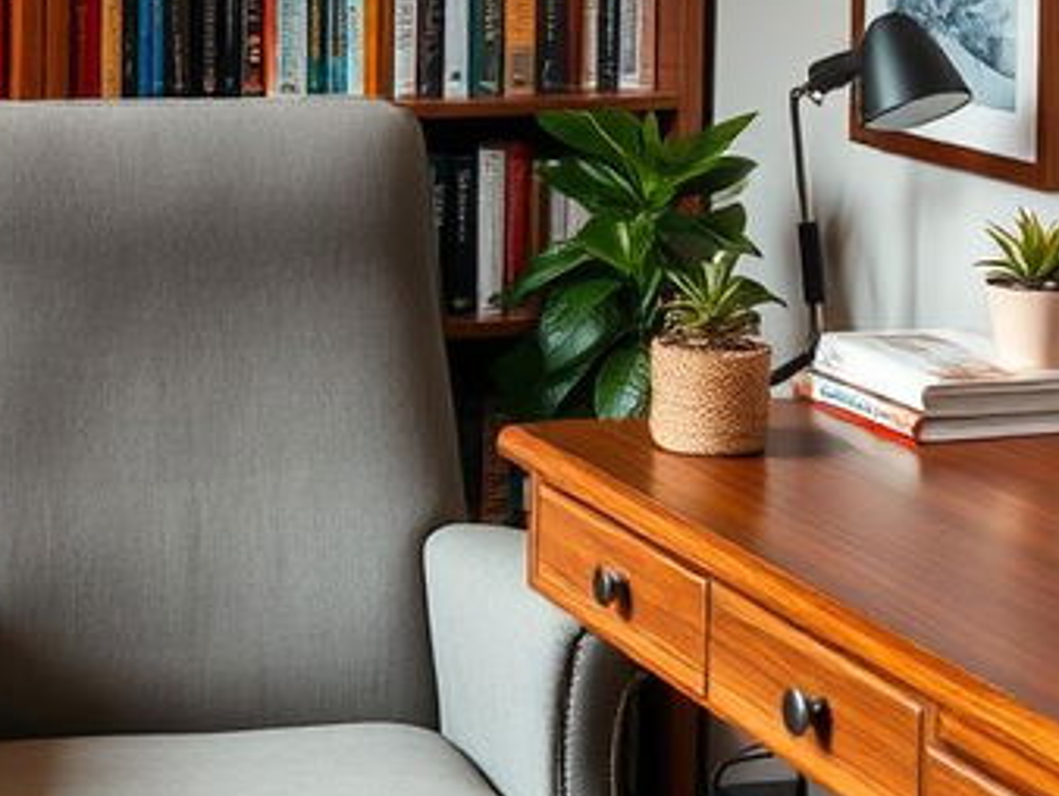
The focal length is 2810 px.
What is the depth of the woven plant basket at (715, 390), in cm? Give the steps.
Endpoints: (648, 398), (769, 398)
Actual size ≈ 10.2 cm
Size in the image = 769 − 648 = 121 px
Distance = focal length × actual size / size in the image = 2810 × 10.2 / 121 = 236.9 cm
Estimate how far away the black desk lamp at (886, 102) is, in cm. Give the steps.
Endpoints: (960, 74), (773, 383)
Actual size ≈ 33.2 cm
Size in the image = √((960 − 773)² + (383 − 74)²) = 361 px
Distance = focal length × actual size / size in the image = 2810 × 33.2 / 361 = 258.4 cm
